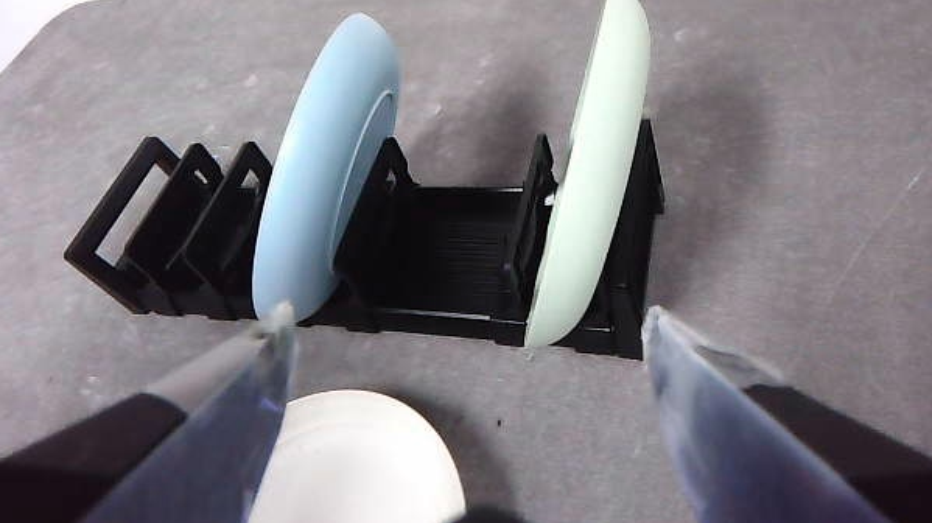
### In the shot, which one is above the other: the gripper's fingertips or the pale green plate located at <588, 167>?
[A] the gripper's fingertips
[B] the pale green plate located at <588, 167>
[B] the pale green plate located at <588, 167>

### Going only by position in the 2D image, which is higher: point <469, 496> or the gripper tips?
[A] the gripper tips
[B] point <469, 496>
[A] the gripper tips

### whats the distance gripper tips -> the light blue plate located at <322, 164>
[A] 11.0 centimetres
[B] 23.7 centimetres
[B] 23.7 centimetres

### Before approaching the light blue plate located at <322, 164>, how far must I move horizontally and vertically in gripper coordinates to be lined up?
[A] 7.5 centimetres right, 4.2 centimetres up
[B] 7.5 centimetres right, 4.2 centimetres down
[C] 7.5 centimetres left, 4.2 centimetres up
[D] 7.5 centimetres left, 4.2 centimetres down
[D] 7.5 centimetres left, 4.2 centimetres down

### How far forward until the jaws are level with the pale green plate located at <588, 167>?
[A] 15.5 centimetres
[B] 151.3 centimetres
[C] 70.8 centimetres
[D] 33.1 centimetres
[A] 15.5 centimetres

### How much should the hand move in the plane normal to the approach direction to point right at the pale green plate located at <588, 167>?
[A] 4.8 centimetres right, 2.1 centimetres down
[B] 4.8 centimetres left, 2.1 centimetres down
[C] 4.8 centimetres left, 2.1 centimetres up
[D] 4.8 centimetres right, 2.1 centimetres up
[A] 4.8 centimetres right, 2.1 centimetres down

